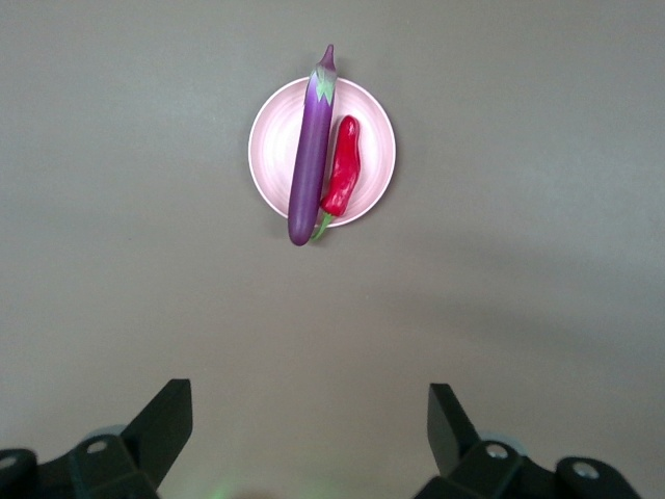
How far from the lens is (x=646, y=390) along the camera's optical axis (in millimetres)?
599

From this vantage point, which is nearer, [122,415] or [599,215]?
[599,215]

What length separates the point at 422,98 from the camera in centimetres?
54.1

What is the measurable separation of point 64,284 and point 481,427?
695 mm

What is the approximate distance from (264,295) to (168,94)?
31.8 cm

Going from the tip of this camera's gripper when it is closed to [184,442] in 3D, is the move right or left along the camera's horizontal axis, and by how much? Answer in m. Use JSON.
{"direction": "left", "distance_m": 0.043}

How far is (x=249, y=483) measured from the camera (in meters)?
0.682

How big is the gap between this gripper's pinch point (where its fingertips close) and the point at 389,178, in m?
0.417

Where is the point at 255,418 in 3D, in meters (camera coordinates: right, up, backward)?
(-0.132, -0.269, -0.655)

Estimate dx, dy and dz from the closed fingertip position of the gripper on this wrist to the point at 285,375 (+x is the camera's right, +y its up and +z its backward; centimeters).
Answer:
(-7.0, -13.0, -47.2)

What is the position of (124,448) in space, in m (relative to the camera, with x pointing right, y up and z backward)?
(-0.055, -0.051, -0.105)

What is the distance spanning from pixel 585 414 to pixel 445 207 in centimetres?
39.0

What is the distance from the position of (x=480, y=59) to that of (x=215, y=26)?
35.8cm

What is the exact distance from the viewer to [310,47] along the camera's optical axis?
53.9cm

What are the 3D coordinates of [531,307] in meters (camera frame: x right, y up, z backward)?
(0.287, -0.078, -0.587)

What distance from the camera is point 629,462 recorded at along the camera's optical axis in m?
0.623

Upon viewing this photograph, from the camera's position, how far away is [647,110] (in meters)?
0.525

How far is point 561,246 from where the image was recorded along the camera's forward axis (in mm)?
567

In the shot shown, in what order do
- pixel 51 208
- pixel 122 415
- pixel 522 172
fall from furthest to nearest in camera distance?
pixel 122 415
pixel 51 208
pixel 522 172

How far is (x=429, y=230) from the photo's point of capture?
576 millimetres

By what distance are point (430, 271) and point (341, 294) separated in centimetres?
13.6

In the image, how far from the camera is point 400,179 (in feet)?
1.854

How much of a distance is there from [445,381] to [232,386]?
33.7 centimetres

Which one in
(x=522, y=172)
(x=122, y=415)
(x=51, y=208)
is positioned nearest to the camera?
(x=522, y=172)

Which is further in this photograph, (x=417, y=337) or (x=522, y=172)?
(x=417, y=337)

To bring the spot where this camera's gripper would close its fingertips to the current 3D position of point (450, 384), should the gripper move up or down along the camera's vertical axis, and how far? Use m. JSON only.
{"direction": "down", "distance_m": 0.139}

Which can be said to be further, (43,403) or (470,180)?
(43,403)
